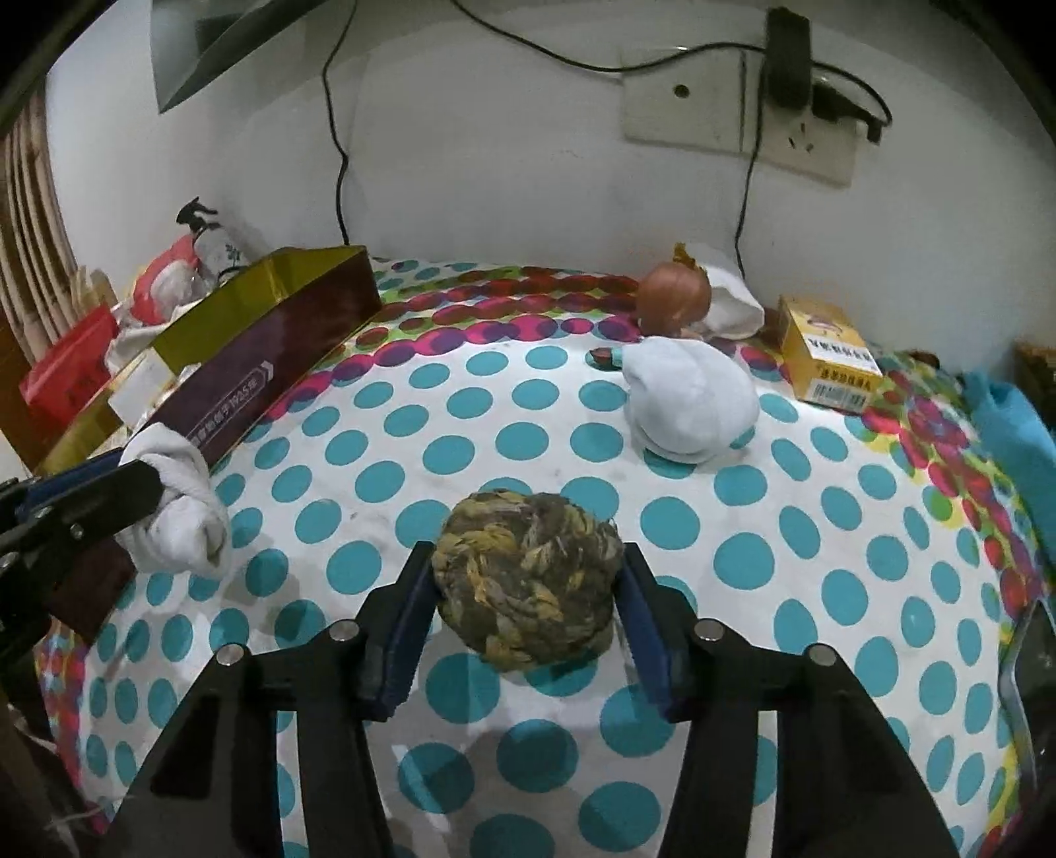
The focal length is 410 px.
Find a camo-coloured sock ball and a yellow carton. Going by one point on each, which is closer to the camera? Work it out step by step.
Camo-coloured sock ball: pixel (525, 588), depth ≈ 9.4 cm
Yellow carton: pixel (829, 356), depth ≈ 17.3 cm
Compare the depths: 9.4 < 17.3
Closer: camo-coloured sock ball
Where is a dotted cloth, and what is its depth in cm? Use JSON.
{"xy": [462, 410], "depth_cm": 20.7}
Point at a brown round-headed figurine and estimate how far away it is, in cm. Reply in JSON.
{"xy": [673, 293], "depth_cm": 18.3}
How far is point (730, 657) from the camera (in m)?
0.07
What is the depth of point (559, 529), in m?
0.10
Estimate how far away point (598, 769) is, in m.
0.09
